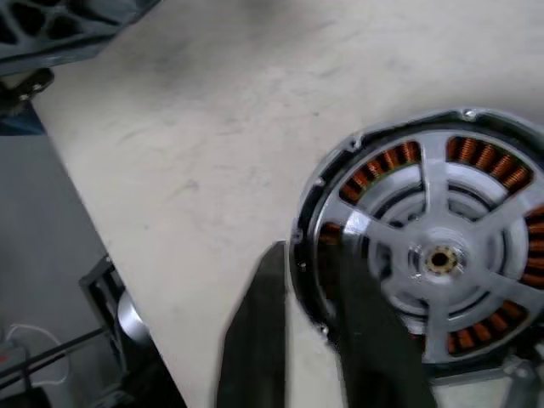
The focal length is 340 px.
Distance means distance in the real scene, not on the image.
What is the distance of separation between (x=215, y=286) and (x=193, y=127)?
85 millimetres

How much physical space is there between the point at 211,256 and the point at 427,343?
113 millimetres

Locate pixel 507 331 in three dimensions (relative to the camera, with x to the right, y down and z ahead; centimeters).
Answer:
(6.3, 3.4, 8.6)

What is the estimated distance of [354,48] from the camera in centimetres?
14.0

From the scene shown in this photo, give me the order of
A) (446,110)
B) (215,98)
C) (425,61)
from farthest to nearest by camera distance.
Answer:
1. (215,98)
2. (425,61)
3. (446,110)

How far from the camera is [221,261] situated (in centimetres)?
17.4

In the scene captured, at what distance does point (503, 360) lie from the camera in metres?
0.087

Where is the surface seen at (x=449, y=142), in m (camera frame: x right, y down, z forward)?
(0.048, -0.016, 0.087)

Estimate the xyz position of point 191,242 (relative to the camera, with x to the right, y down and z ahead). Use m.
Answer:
(-0.041, 0.022, 0.181)

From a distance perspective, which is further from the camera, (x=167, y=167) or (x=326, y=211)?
(x=167, y=167)

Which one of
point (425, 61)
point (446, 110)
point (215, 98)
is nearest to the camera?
point (446, 110)

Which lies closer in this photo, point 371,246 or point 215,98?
point 371,246

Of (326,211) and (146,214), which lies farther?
(146,214)

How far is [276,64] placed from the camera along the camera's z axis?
0.156 metres

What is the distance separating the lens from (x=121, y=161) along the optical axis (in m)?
0.195

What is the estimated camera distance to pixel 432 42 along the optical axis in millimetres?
124

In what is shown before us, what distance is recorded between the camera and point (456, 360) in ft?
0.292

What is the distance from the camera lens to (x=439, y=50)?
0.123 m

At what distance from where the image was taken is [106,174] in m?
0.200

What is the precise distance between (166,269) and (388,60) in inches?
6.02

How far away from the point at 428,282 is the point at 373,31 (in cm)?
10.1

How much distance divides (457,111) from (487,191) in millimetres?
22

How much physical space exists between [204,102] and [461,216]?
0.131 m
